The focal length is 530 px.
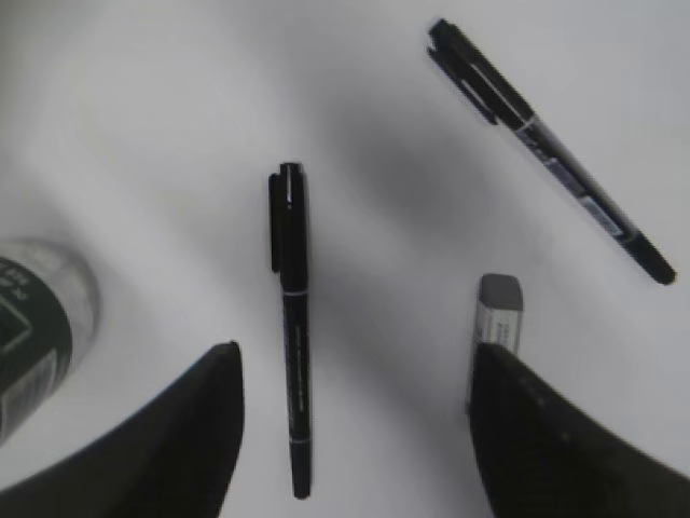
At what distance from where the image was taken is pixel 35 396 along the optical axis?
0.514ft

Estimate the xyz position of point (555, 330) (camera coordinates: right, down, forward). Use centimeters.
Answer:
(9.0, 3.9, 22.7)

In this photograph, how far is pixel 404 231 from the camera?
215 millimetres

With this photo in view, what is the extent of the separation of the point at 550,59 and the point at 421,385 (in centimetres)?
14.2

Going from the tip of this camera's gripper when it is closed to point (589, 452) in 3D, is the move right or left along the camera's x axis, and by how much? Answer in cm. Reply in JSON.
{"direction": "right", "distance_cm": 3.2}

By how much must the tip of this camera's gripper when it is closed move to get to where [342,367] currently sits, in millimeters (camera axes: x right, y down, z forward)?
(-4, 22, 104)

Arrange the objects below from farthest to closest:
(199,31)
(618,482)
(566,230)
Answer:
(566,230) > (199,31) > (618,482)

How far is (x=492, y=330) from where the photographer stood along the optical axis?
0.708 ft

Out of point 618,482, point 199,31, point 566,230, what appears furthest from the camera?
point 566,230

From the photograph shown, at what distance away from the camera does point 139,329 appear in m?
0.215

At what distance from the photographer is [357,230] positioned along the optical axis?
21.3 centimetres

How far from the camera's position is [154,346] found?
0.713 feet

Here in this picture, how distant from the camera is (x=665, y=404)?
238 mm

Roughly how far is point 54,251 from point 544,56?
0.660ft

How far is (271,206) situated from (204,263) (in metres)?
0.036

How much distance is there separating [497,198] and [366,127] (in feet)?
0.198

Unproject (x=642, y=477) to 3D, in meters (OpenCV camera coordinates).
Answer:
(0.039, 0.031, 0.070)

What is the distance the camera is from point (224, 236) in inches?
8.28

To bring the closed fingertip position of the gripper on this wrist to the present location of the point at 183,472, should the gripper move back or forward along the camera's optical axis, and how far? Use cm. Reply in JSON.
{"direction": "back", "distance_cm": 3.7}

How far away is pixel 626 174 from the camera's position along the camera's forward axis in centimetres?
21.6

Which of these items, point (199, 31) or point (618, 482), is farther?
point (199, 31)

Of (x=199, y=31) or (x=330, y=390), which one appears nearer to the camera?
(x=199, y=31)

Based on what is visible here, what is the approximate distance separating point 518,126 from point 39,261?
7.15 inches

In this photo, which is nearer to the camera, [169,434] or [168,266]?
[169,434]

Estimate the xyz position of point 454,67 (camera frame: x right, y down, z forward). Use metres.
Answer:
(0.040, -0.063, 0.196)

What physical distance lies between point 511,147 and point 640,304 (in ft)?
0.293

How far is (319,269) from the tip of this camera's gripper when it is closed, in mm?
98
